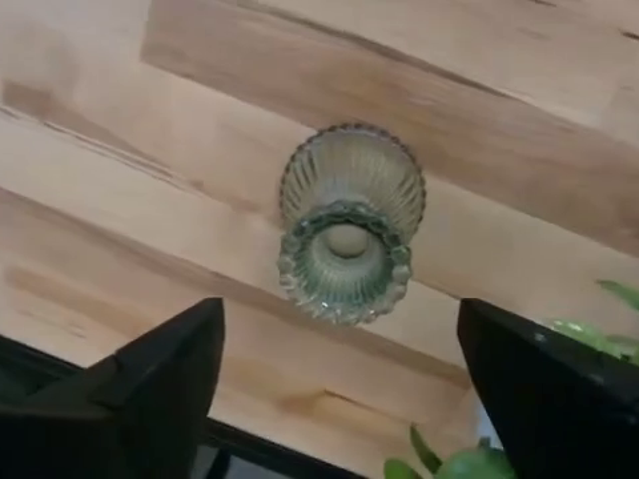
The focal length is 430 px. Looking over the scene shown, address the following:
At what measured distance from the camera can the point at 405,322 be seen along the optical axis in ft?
0.73

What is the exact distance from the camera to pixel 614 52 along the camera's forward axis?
174mm

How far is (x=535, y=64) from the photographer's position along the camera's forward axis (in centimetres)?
17.9

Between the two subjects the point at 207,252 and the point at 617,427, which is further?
the point at 207,252

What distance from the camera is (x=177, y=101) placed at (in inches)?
7.97

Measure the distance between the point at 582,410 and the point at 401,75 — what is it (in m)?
0.15

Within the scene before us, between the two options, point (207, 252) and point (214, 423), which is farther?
point (214, 423)

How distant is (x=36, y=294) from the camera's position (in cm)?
24.9

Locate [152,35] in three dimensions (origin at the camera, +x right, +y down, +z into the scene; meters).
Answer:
(-0.076, -0.093, 0.194)

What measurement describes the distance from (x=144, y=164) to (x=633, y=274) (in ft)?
0.79

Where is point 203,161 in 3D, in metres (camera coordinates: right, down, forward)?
(-0.057, -0.038, 0.210)

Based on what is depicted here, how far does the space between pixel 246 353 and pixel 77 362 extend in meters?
0.11

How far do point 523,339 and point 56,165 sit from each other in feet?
0.76

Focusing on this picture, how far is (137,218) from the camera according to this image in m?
0.23

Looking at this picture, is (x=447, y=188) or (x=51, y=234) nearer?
(x=447, y=188)

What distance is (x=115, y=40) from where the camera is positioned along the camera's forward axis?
19.7 centimetres

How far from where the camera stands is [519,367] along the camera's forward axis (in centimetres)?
8.2

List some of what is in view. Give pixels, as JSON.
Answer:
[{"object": "olive-green candle stick holder", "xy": [350, 225]}]
